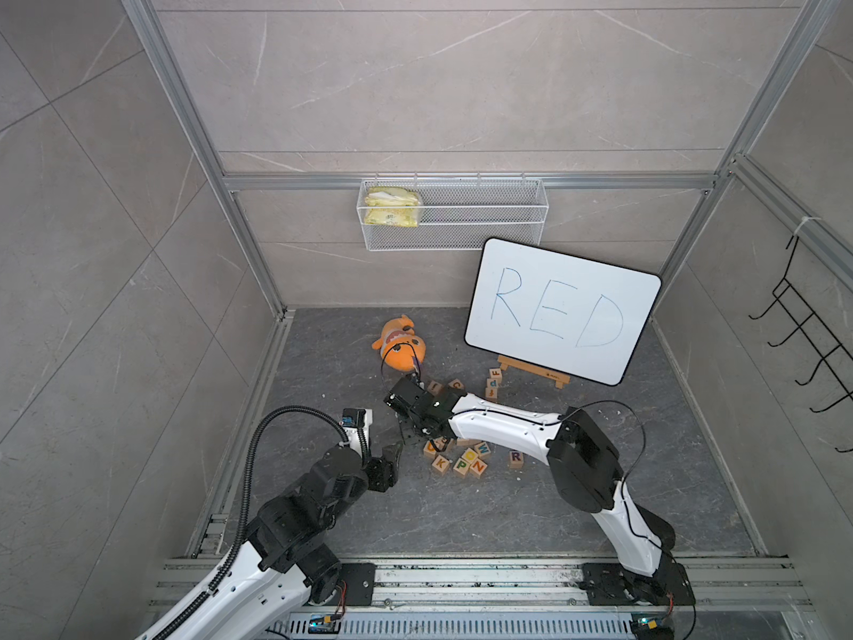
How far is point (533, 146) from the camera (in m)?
0.886
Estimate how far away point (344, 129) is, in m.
0.862
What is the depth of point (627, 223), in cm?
104.9
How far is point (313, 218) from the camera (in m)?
1.033
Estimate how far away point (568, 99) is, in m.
0.812
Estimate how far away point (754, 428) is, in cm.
89.0
